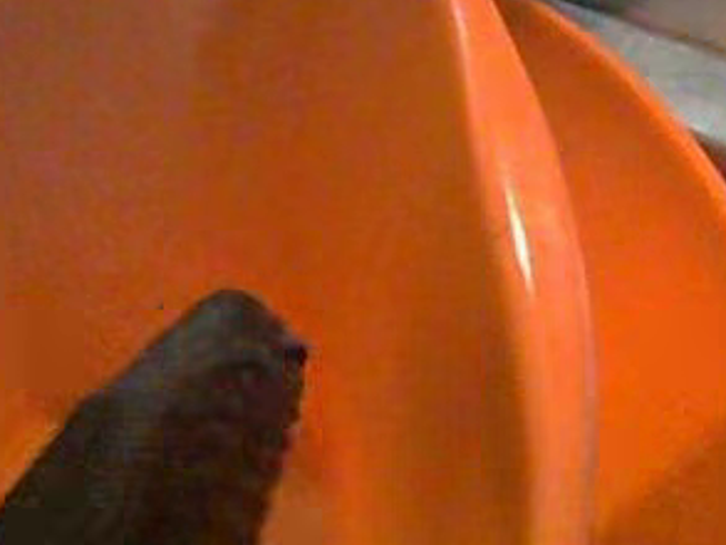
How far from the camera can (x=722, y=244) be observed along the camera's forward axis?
12.5 centimetres

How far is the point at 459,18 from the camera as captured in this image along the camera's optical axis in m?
0.10

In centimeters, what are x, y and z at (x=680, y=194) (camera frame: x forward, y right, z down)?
(13.2, 4.3, -1.0)

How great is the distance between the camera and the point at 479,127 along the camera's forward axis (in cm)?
9.5

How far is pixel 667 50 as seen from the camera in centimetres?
17.2

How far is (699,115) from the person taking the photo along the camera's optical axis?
0.16m

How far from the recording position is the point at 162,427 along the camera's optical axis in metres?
0.08

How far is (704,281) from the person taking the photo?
0.12m

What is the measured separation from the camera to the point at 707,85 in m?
0.16

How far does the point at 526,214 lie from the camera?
0.09m
